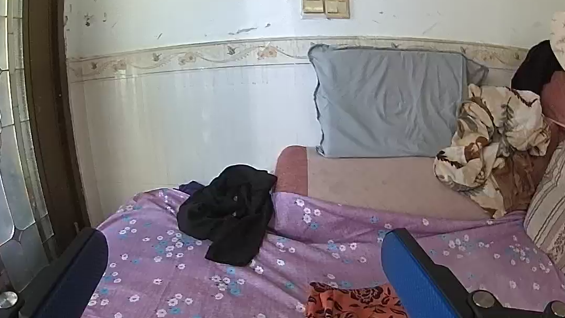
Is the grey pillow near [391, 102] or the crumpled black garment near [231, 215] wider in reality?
grey pillow
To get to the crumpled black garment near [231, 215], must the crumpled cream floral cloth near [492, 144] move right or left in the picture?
left
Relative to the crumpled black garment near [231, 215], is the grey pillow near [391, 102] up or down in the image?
up
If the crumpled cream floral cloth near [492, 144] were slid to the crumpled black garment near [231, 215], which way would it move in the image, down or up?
down
